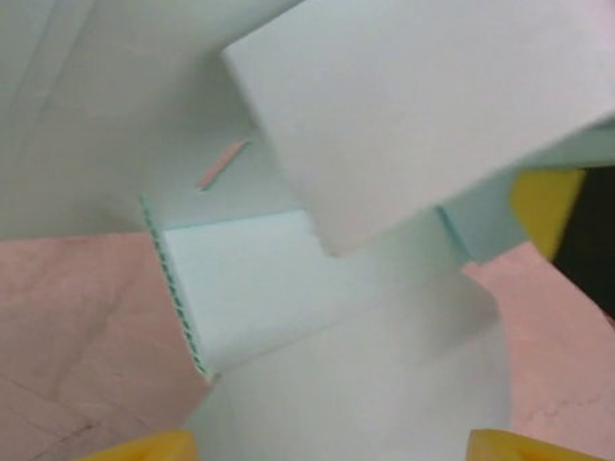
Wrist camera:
Is the point at (4,246) nearer to the camera than the point at (266,53), or the other way round?

point at (266,53)

Camera-to-point at (109,333) range (cm)? Digits only.

22.2

Quick one: depth of the point at (74,53) (cm)? Digits only.

7.7

Estimate the real-world distance between the point at (4,246) and the point at (74,53). I need it in cm. Digits only.

17.1

Tell me the distance between the point at (266,53) and the point at (150,365). I need it in cm. Digits only.

17.5

Identify whichever of the point at (184,16) and the point at (150,365) lies farther from the camera.

point at (150,365)

